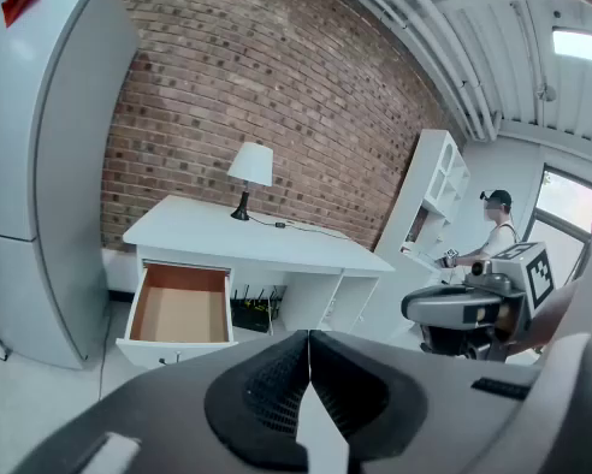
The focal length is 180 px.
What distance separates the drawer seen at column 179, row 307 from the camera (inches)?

22.6 inches.

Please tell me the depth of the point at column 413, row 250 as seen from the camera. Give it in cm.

159.7 centimetres.

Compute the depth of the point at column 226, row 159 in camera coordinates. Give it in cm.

96.6 centimetres.

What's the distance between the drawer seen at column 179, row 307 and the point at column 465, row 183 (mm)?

2864 millimetres.

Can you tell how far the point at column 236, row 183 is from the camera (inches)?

41.0 inches.

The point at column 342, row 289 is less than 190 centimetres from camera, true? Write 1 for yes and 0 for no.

1

